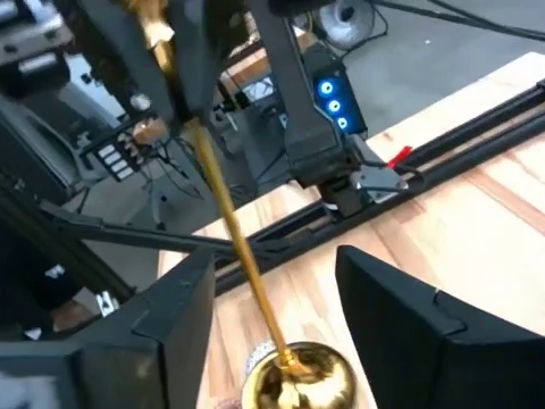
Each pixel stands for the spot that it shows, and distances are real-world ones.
distance point [57, 164] and point [328, 153]
Reply in plain English.
Answer: That's roughly 351 centimeters.
Give me the range from the camera to point [388, 98]. Reply in plain English.
Answer: 241 centimeters or so.
At what distance from the camera does point [49, 155] appear? Reply in plain English.
Answer: 324 centimeters, roughly.
For point [57, 164] and point [392, 71], whose distance to the camera is larger? Reply in plain English.
Answer: Point [57, 164] is deeper.
